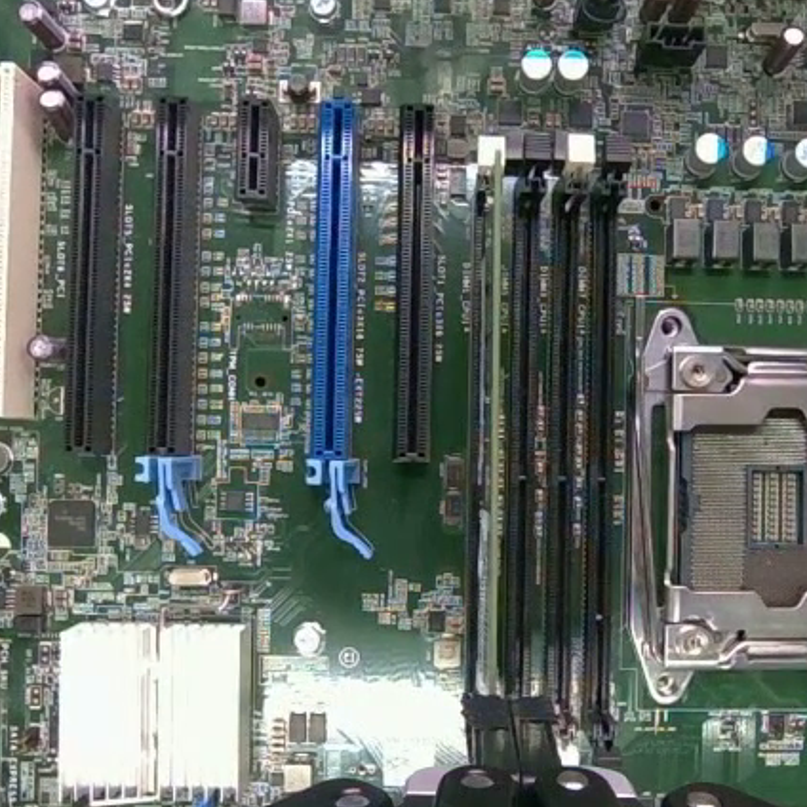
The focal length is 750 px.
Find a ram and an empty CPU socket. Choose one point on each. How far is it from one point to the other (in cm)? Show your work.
Ram: at (490, 412), depth ≈ 19.4 cm
Empty CPU socket: at (779, 490), depth ≈ 19.8 cm
Offset across the image ≈ 7.9 cm
Depth offset = 19.8 - 19.4 = 0.4 cm
Total distance = √(offset across the image² + depth offset²) = √(7.9² + 0.4²) = 7.9 cm
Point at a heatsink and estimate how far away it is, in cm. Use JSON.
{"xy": [153, 710], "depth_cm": 18.4}
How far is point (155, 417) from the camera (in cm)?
18.9
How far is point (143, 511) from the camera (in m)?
0.193
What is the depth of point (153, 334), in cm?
19.0
